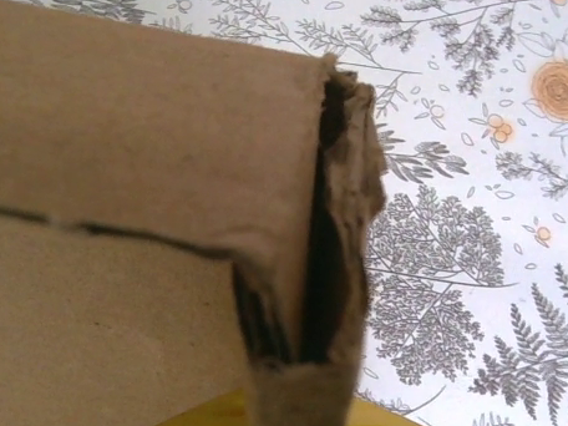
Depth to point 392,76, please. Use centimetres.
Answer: 29.1
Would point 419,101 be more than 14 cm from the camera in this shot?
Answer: Yes.
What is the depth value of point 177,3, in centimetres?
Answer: 27.8
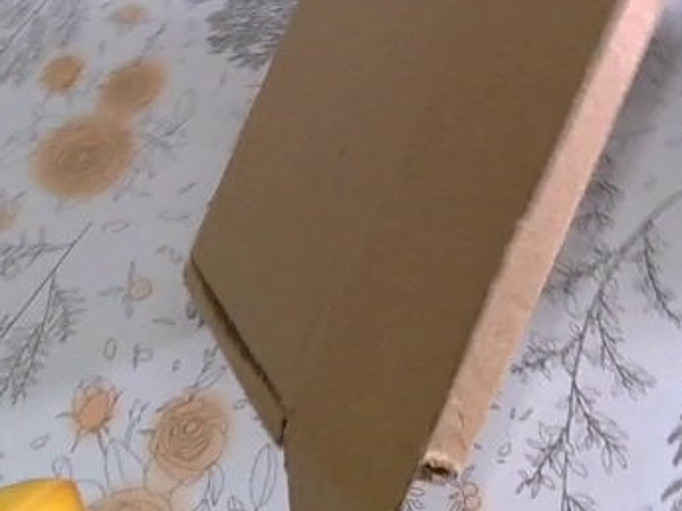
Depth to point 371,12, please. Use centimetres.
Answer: 19.4
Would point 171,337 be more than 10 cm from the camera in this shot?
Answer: Yes.
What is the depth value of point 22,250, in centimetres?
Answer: 32.7
